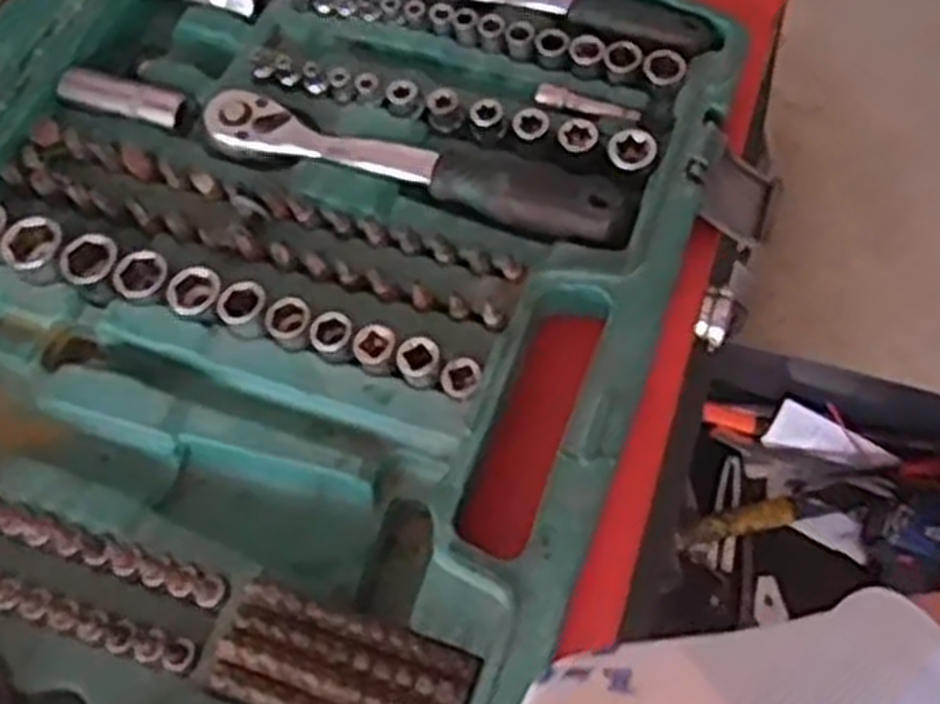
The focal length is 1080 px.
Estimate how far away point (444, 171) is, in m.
0.478
